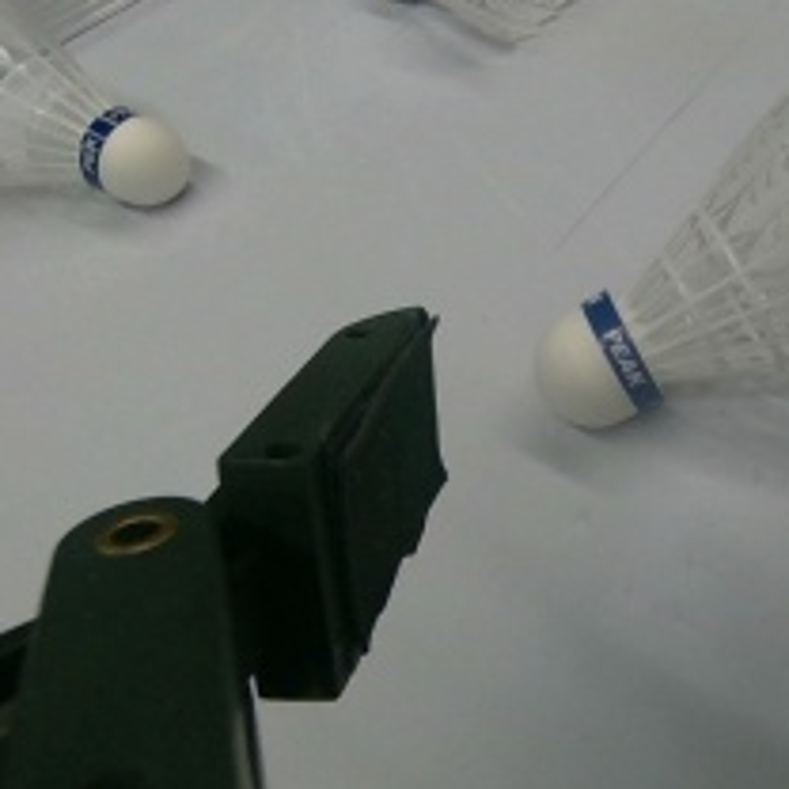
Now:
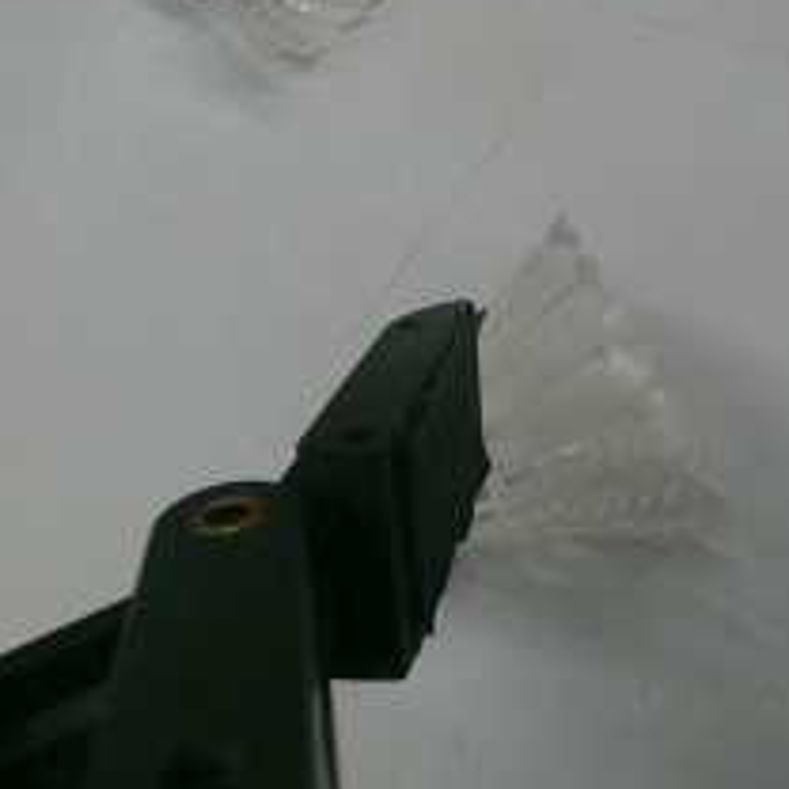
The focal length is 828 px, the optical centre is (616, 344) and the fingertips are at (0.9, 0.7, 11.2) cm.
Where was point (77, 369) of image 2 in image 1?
[313, 267]
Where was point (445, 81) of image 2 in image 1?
[634, 59]
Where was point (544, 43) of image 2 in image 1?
[721, 33]
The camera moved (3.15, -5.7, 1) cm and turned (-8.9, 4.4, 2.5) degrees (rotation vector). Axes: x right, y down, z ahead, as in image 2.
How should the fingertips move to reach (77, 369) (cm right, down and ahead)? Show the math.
In image 1: (313, 267)
Lens distortion: small
Corrected for the turn = (313, 267) rotated by (8.9, -4.4, -2.5) degrees = (223, 145)
Parallax in y = 145 − 369 = -224 px
Pixels from centre = 145 − 344 = -199 px
Depth = (focal length × move down − pixels from centre × move ahead) ÷ parallax = (828 × (-5.7) − (-199) × 1) ÷ (-224) = (-4719.6 − (-199)) ÷ (-224) = -4520.6 ÷ (-224) = 20.2 cm
Right of the camera ≈ -13.3 cm
Down from the camera ≈ 0.6 cm
From the fingertips = (right, down, depth) − fingertips = (-13.3, 0.6, 20.2) − (0.9, 0.7, 11.2) = (-14.2, -0.1, 9.0) cm
Would closing now pinch that exact spot? no
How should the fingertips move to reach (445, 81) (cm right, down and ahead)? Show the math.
In image 1: (634, 59)
Lens distortion: small
Corrected for the turn = (634, 59) rotated by (8.9, -4.4, -2.5) degrees = (553, -94)
Parallax in y = -94 − 81 = -175 px
Pixels from centre = -94 − 344 = -438 px
Depth = (focal length × move down − pixels from centre × move ahead) ÷ parallax = (828 × (-5.7) − (-438) × 1) ÷ (-175) = (-4719.6 − (-438)) ÷ (-175) = -4281.6 ÷ (-175) = 24.5 cm
Right of the camera = (x − centre x) × depth ÷ focal length = (445 − 616) × 24.5 ÷ 828 = -5.1 cm
Down from the camera = (y − centre y) × depth ÷ focal length = (81 − 344) × 24.5 ÷ 828 = -7.8 cm
From the fingertips = (right, down, depth) − fingertips = (-5.1, -7.8, 24.5) − (0.9, 0.7, 11.2) = (-6.0, -8.5, 13.3) cm
Would closing now pinch that exact spot? no
